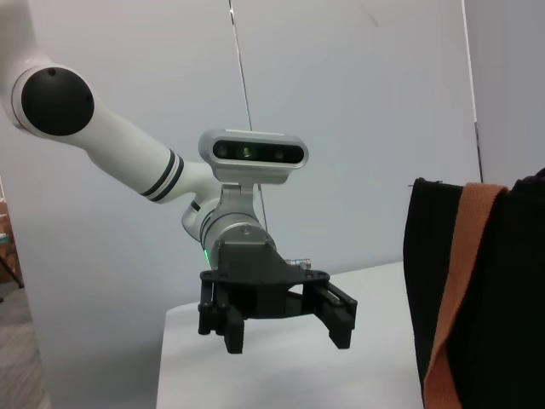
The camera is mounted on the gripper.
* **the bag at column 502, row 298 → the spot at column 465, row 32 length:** 73 centimetres
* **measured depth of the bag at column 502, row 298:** 31 centimetres
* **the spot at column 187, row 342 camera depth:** 72 centimetres
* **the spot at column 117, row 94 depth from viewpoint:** 83 centimetres
